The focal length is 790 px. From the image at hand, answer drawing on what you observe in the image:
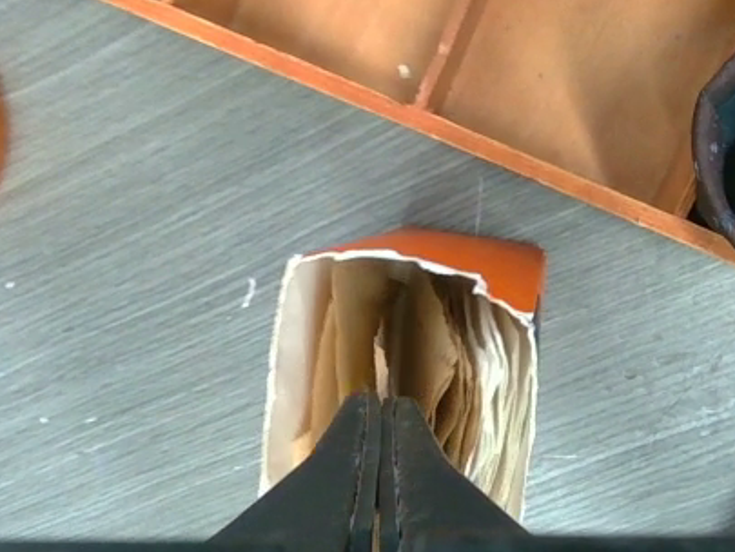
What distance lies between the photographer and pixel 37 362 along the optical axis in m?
0.328

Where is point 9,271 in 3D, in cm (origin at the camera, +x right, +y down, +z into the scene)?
(-14.6, -0.2, 32.5)

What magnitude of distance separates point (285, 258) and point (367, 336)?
132 mm

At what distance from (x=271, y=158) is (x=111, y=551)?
27.3 cm

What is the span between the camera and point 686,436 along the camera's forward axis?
283 mm

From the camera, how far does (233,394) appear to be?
0.313 m

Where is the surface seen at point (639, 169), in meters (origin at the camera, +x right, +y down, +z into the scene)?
(0.095, -0.037, 0.272)

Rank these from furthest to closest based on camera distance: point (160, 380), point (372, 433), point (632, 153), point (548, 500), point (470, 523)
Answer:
point (160, 380) > point (548, 500) > point (632, 153) > point (372, 433) > point (470, 523)

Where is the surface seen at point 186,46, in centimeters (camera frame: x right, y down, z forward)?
(-6.8, -8.6, 30.1)

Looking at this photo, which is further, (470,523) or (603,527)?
(603,527)

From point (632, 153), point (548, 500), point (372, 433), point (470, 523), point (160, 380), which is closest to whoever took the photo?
point (470, 523)

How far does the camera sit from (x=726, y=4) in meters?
0.261

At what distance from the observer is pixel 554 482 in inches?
11.56

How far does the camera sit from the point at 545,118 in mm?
277

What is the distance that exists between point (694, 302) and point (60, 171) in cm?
24.6

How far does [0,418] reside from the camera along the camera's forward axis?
0.334 metres

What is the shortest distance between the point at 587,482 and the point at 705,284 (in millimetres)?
85

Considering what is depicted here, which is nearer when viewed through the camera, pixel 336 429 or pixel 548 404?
pixel 336 429

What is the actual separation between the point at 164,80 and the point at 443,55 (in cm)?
12.0

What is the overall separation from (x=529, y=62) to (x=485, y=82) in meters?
0.016

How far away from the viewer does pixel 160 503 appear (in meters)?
0.325

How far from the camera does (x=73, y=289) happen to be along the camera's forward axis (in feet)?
1.052

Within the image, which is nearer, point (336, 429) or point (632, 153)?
point (336, 429)
